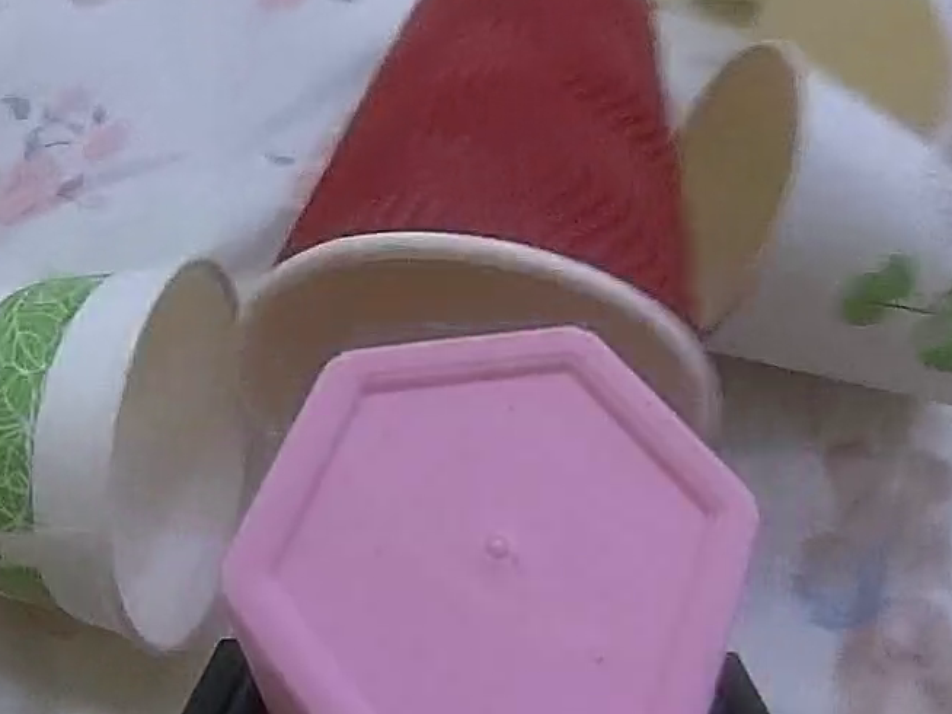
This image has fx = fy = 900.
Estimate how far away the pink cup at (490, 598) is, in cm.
8.3
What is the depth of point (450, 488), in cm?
8.5
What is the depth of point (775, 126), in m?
0.158
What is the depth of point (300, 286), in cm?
13.5
